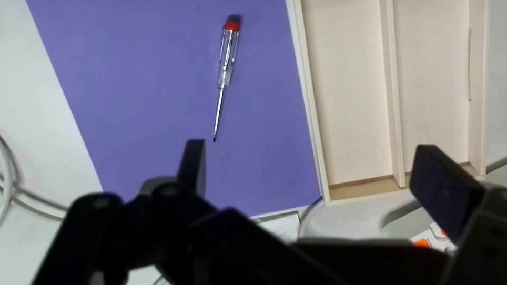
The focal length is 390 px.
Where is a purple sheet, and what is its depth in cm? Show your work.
Pixel: (130, 11)
Endpoints: (73, 112), (295, 61)
Size in the image = √((295 − 73)² + (112 − 61)²) = 228 px
Real size ≈ 25.7 cm
Depth = focal length × real size ÷ size in the image = 390 × 25.7 ÷ 228 = 44.0 cm
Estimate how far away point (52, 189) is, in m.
0.477
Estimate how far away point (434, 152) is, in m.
0.147
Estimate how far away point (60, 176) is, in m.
0.471
